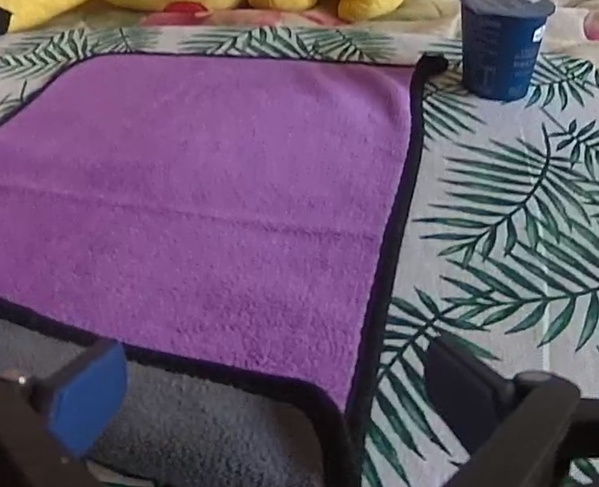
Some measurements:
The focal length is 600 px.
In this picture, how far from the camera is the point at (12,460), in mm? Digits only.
67

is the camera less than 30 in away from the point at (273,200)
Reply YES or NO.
YES

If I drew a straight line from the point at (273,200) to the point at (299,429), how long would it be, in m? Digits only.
0.141

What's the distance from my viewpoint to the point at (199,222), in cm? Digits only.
29.0

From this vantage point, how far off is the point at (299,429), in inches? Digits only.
7.4

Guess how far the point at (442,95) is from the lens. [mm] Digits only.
387

